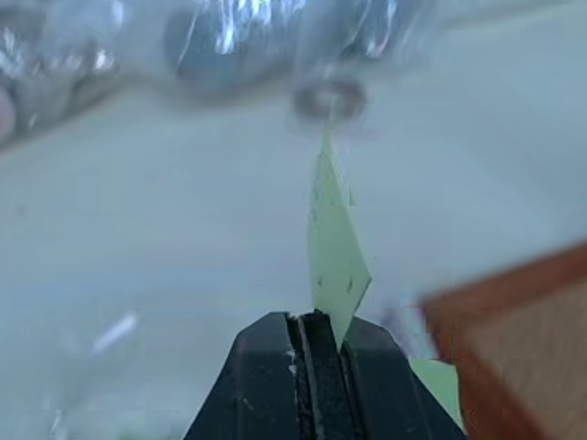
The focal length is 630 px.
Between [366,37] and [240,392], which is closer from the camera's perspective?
[240,392]

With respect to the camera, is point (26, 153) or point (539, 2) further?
point (539, 2)

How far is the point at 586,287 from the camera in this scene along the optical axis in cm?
28.8

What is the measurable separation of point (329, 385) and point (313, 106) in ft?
1.180

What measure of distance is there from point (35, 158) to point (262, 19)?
0.159 meters

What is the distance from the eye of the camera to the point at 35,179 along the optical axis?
1.166 feet

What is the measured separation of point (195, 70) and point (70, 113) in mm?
95

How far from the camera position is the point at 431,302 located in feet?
0.904

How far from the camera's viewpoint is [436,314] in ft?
0.885

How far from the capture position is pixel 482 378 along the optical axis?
0.243m

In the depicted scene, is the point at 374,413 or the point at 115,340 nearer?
the point at 374,413

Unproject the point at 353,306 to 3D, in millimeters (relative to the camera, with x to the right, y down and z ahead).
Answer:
(7, 11, 79)

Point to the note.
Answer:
[334,241]

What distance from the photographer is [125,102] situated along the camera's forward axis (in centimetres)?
42.4

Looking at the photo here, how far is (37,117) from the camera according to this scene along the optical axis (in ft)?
1.185

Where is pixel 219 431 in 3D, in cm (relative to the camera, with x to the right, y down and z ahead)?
(-0.8, 2.3, 6.6)

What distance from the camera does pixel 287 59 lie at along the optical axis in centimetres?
39.6

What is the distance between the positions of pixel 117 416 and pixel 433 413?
18.7cm
